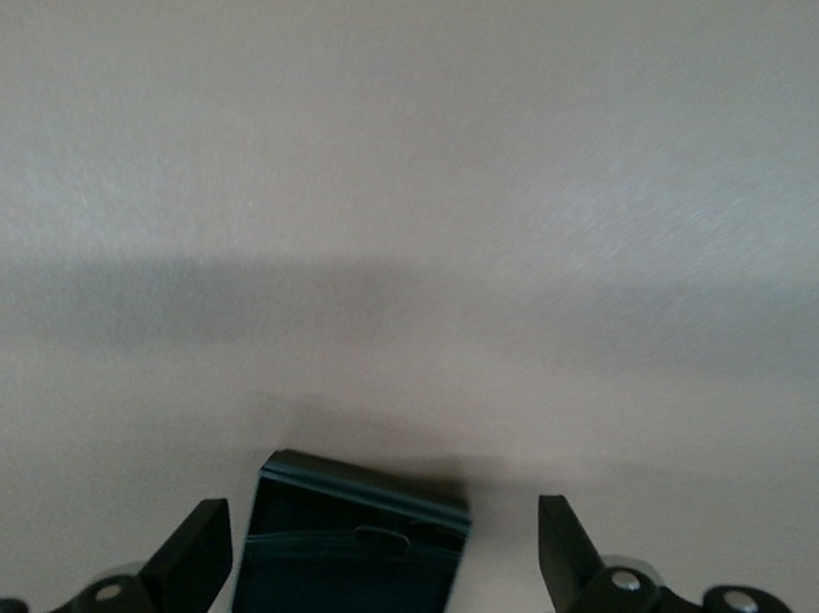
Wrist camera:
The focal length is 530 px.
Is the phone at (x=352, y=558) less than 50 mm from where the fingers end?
Yes
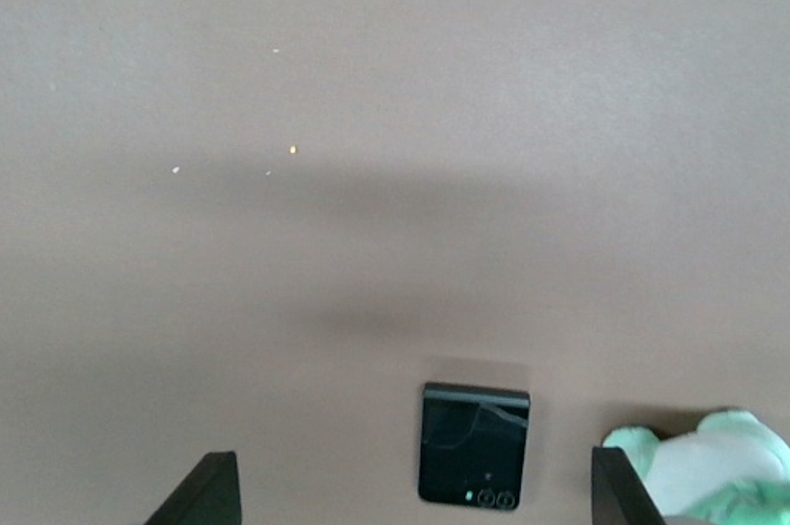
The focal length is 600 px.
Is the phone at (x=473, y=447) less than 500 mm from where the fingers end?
Yes
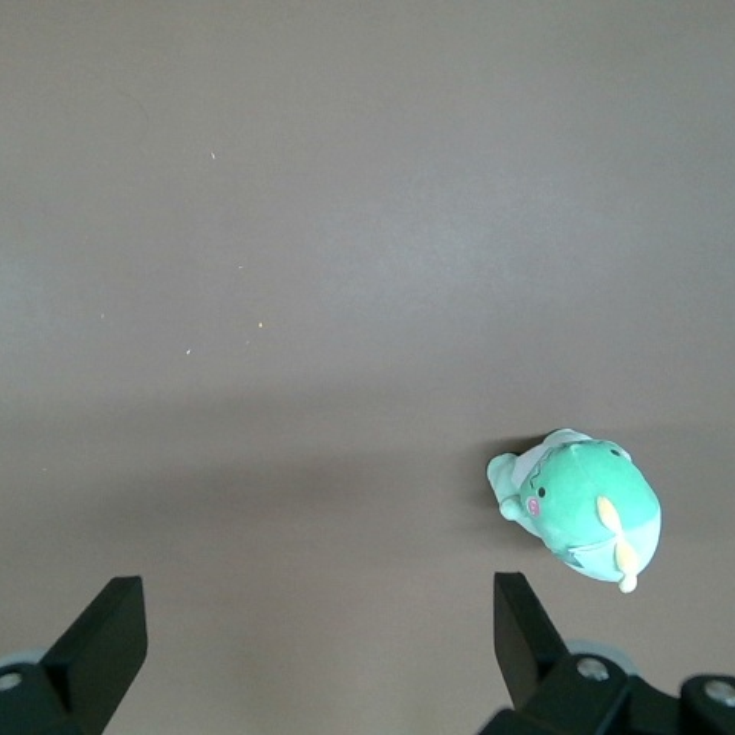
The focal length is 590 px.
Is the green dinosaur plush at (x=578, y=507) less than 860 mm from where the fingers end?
Yes
